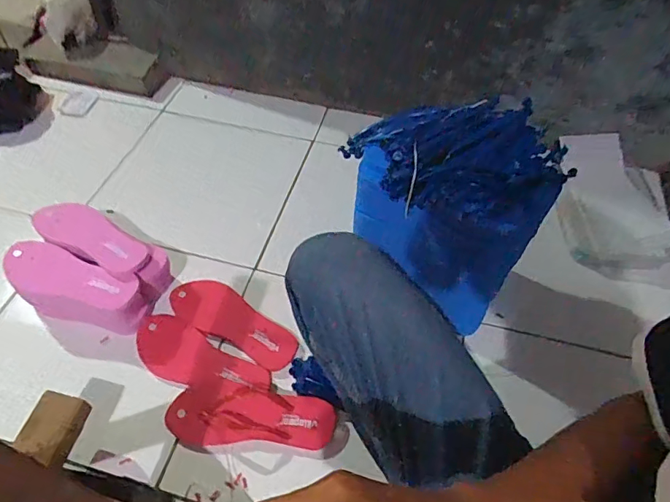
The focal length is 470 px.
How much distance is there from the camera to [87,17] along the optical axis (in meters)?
1.154

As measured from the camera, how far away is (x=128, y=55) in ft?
3.992

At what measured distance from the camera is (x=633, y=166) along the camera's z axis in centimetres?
101.3

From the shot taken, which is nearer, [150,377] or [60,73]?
[150,377]

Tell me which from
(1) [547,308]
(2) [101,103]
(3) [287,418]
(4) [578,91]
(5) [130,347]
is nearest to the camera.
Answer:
(3) [287,418]

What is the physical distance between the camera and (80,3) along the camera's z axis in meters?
1.136

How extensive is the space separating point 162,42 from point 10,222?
56.3cm

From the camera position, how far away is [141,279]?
763 mm

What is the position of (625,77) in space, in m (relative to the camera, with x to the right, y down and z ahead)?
(0.582, -0.347, 0.962)

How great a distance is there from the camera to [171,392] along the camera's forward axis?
735 millimetres

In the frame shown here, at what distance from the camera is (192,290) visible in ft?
2.753

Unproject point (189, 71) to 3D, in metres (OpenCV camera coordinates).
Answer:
(-0.374, -0.461, 1.212)

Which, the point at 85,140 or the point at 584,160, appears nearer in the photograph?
the point at 584,160

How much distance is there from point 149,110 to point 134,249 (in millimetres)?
499

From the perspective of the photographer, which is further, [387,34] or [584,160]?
[584,160]

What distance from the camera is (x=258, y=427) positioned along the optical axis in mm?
697

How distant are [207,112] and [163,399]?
0.686m

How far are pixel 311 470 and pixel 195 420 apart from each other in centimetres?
18.4

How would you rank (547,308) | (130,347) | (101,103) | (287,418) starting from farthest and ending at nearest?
(101,103)
(547,308)
(130,347)
(287,418)

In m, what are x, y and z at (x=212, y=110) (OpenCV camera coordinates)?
(-0.294, -0.335, 1.130)

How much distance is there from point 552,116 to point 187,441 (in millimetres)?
958

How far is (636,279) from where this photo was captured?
89.5 centimetres

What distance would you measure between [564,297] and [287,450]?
567mm
